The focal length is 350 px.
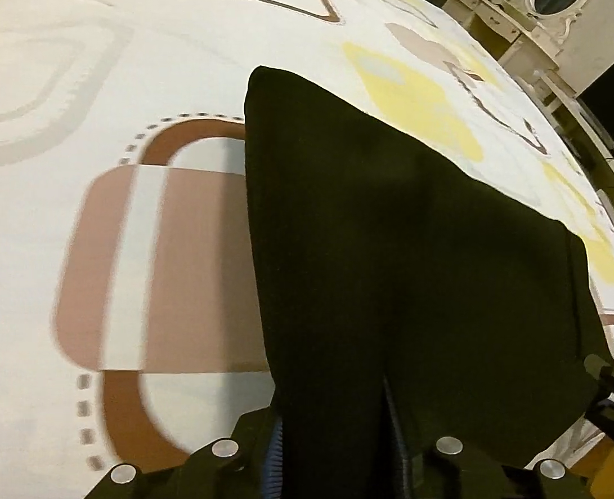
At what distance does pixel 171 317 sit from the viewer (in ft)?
0.480

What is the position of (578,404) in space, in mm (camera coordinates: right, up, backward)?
(187, -101, -166)

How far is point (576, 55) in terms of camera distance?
1543 mm

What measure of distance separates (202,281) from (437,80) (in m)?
0.513

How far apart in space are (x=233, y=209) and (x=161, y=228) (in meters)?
0.043

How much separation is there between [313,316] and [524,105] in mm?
986

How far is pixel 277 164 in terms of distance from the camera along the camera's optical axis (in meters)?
0.152

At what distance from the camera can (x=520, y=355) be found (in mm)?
173

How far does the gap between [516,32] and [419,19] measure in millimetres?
1566

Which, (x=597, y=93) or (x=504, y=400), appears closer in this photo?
(x=504, y=400)

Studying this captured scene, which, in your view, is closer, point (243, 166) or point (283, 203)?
point (283, 203)

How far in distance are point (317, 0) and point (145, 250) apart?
589mm

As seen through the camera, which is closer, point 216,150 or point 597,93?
point 216,150

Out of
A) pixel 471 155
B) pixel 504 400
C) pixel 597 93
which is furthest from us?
pixel 597 93

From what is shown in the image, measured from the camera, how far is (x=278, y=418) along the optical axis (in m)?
0.096

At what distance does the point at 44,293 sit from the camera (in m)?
0.126

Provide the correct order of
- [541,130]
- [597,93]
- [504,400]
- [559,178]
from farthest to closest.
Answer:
[597,93] > [541,130] > [559,178] > [504,400]

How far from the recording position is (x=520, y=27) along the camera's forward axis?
1.654 m

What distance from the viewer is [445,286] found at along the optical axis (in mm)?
168

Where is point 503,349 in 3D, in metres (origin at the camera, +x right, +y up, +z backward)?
(0.113, -0.055, -0.170)

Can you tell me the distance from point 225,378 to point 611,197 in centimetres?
194.7

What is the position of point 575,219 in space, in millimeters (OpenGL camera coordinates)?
(458, 68, -465)

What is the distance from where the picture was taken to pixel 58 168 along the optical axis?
0.528ft
